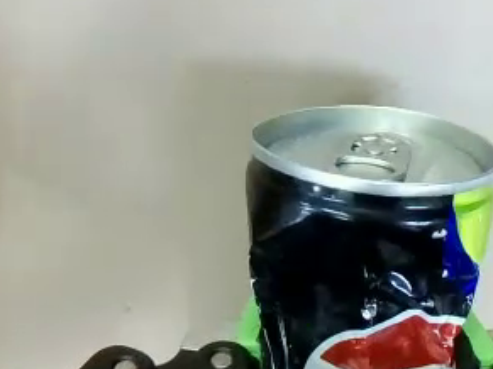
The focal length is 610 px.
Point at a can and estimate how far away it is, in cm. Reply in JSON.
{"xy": [368, 197], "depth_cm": 11.3}
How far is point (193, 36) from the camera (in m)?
0.148
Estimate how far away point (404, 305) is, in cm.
11.6
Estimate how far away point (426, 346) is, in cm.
11.7
